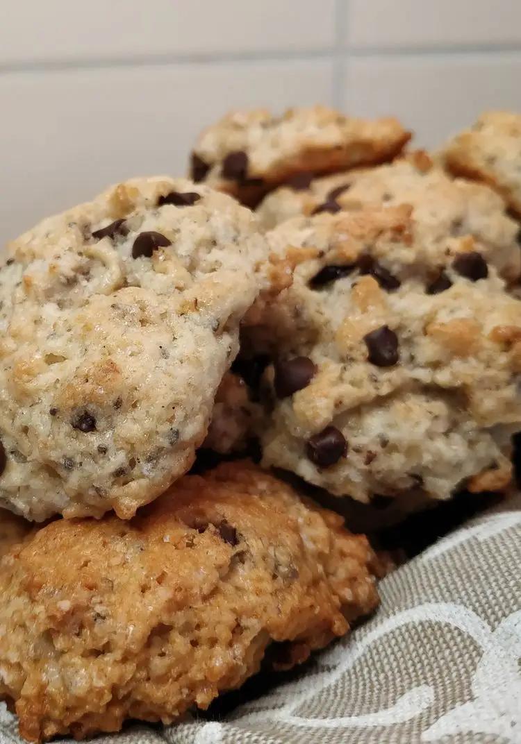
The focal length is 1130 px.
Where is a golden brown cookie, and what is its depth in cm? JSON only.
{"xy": [289, 148], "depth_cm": 29.4}
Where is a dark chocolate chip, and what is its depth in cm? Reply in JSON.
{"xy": [251, 373], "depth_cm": 25.8}
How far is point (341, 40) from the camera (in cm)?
38.1
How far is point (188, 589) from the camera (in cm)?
22.2
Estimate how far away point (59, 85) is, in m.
0.35
